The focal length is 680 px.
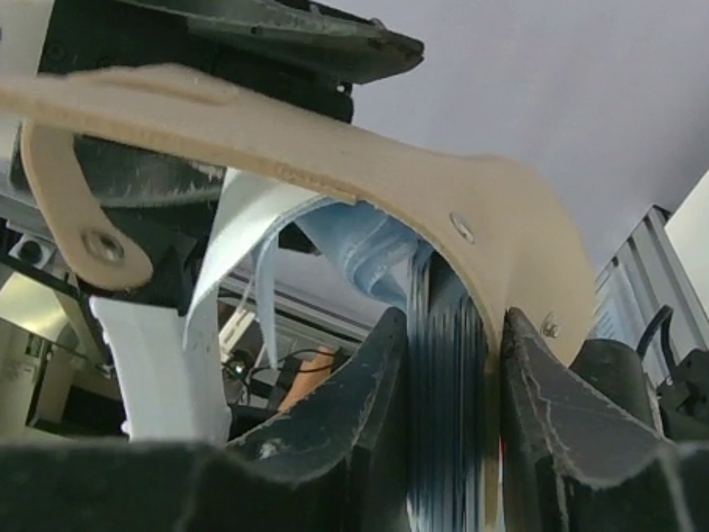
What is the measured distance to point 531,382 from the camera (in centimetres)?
10.2

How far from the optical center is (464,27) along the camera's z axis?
609 millimetres

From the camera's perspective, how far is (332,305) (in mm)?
816

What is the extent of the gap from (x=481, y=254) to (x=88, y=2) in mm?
159

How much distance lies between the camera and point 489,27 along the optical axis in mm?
605

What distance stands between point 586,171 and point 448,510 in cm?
60.1

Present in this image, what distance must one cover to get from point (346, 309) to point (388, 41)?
65.1 centimetres

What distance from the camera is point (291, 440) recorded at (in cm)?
8.0

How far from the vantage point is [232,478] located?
44 millimetres

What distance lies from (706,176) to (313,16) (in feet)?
1.775

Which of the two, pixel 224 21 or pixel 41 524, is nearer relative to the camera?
pixel 41 524

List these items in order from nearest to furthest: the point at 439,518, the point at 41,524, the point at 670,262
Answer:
the point at 41,524 → the point at 439,518 → the point at 670,262

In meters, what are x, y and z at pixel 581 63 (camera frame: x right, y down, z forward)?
(0.214, -0.192, 0.609)

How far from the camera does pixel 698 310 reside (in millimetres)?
535

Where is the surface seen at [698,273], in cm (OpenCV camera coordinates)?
(30.3, 0.7, 55.8)

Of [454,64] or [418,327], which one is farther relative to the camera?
[454,64]

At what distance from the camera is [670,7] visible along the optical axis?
56.6 centimetres

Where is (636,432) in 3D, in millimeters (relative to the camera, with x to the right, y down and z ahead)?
(34, 20, 77)

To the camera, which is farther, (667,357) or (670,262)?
(670,262)

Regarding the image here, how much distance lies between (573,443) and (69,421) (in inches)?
231.74

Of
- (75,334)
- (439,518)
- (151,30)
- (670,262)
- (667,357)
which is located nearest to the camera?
(439,518)

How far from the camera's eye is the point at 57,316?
73.5 cm

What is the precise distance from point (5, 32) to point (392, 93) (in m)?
0.455
